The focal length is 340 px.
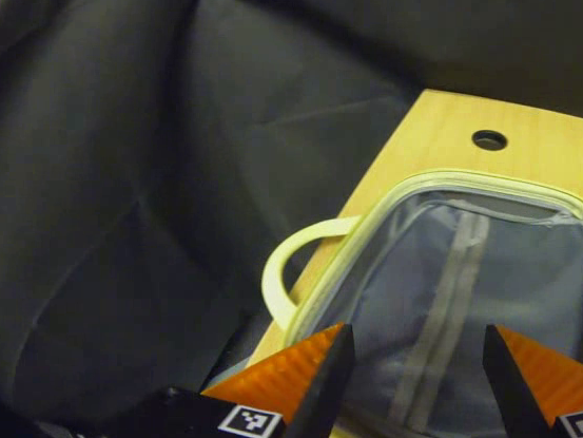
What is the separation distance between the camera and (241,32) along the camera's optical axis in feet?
1.92

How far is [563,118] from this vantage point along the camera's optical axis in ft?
1.45

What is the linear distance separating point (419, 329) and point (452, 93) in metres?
0.55

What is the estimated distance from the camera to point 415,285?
308mm

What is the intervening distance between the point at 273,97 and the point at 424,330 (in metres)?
0.60

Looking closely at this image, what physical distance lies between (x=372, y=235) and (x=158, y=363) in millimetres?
779

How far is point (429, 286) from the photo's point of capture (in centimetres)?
30.3

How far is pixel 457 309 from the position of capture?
27.6 centimetres

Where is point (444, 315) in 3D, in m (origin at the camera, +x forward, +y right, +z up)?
(0.277, 0.134, -0.104)

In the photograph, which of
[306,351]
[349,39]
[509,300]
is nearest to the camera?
[306,351]

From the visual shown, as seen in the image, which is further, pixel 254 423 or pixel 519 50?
pixel 519 50

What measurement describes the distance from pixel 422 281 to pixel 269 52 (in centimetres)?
56.9

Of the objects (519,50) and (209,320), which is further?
(209,320)

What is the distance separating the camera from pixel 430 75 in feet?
1.73

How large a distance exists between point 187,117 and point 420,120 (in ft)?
1.57

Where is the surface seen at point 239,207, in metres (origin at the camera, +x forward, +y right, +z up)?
(0.880, -0.137, 0.032)

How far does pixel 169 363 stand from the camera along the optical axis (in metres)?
0.83

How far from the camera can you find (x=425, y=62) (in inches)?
19.93

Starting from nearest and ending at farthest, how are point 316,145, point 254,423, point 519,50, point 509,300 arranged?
point 254,423 < point 509,300 < point 519,50 < point 316,145

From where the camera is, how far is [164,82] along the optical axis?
1.959ft

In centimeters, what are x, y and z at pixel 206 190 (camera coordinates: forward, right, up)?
(79.0, -20.8, 7.1)

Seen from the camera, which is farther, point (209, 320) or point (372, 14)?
point (209, 320)

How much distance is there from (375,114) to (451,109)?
175 millimetres
